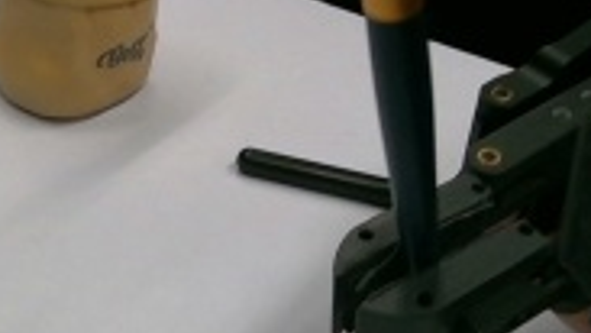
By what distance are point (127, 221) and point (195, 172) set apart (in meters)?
0.046

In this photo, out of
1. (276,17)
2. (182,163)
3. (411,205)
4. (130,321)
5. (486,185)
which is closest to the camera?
(411,205)

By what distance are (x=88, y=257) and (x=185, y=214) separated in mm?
47

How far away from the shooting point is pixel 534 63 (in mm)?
183

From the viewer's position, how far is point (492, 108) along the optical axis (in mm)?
176

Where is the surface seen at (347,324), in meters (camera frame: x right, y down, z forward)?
(0.010, 0.032, 0.149)

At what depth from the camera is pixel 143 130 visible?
1.088 ft

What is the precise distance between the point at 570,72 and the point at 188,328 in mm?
146

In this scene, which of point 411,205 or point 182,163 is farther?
point 182,163

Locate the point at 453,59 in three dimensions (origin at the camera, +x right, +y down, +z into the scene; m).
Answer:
(0.101, -0.070, 0.471)

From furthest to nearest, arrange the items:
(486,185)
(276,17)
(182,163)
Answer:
(276,17) > (182,163) > (486,185)

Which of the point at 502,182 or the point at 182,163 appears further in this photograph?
the point at 182,163

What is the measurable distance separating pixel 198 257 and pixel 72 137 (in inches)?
3.53

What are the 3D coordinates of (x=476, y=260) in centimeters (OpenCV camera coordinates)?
(3.3, 1.7, 14.1)

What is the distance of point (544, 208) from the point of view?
17.7cm

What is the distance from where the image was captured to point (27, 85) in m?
0.305

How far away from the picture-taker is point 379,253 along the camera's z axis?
142 millimetres

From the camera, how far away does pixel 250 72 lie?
1.309ft

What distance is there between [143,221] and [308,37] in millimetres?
214

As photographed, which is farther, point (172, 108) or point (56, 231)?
point (172, 108)

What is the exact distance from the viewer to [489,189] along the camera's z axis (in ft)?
0.514

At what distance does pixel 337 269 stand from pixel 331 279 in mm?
144

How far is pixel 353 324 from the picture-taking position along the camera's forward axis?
5.87 inches
